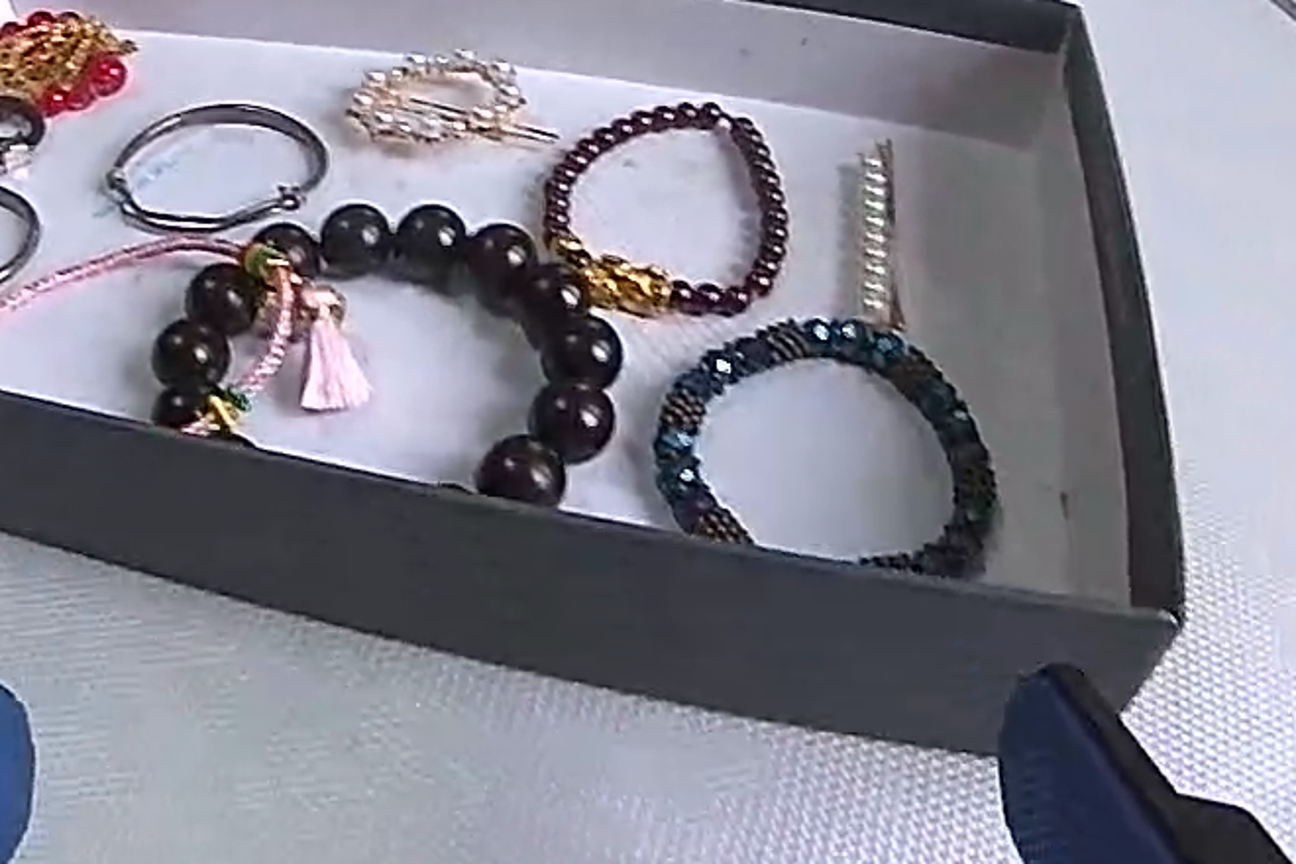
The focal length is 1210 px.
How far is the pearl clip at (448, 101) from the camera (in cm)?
28.9
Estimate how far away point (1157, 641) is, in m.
0.134
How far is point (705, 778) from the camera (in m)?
0.165
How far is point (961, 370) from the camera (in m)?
0.219
